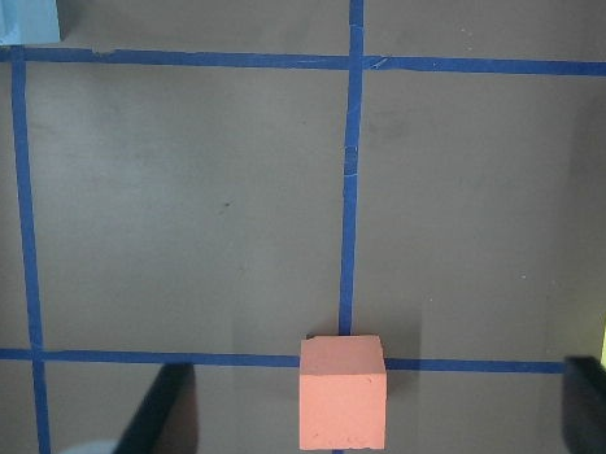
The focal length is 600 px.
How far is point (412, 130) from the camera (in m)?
0.44
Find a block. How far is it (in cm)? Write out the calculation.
Pixel: (341, 369)
Endpoints: (300, 393), (386, 393)
Size in the image = 386 - 300 = 86 px
Actual size ≈ 5.9 cm
Depth = focal length * actual size / size in the image = 600 * 5.9 / 86 = 41.2 cm
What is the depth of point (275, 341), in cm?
47.1
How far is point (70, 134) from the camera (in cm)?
44.2
